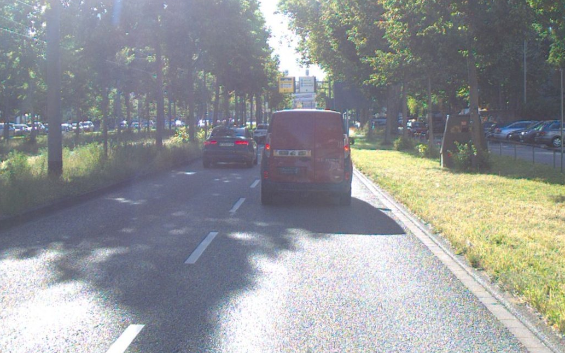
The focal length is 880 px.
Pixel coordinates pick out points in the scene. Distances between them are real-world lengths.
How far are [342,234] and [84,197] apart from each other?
680 centimetres

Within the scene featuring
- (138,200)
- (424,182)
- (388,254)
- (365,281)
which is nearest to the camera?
(365,281)

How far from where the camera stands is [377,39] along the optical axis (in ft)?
141

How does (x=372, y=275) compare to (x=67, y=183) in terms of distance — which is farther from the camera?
(x=67, y=183)

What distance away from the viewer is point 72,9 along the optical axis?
25.5m

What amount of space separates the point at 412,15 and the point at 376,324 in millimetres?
21425

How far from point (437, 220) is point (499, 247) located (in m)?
3.18

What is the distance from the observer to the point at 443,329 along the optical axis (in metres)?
6.87

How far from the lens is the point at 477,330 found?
676 cm

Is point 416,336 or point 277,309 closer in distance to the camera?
point 416,336

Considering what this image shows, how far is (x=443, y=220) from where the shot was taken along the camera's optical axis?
1357 centimetres

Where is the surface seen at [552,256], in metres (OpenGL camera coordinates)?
(3.06, -0.86, -9.94)

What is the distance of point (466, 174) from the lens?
25.3 m

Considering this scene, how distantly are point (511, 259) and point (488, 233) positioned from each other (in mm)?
2553

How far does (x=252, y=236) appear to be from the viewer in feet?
40.5

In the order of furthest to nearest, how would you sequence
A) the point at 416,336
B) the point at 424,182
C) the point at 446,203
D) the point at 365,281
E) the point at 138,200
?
the point at 424,182
the point at 138,200
the point at 446,203
the point at 365,281
the point at 416,336

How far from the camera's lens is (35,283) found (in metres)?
8.80

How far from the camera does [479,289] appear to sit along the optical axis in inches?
335

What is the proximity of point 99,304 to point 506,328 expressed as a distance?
11.2ft

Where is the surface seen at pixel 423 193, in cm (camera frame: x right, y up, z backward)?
(301, -35, -1887)

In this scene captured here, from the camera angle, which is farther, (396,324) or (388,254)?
(388,254)

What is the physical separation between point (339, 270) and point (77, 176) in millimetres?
13269

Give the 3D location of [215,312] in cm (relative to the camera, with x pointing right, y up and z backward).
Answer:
(-55, -107, -742)
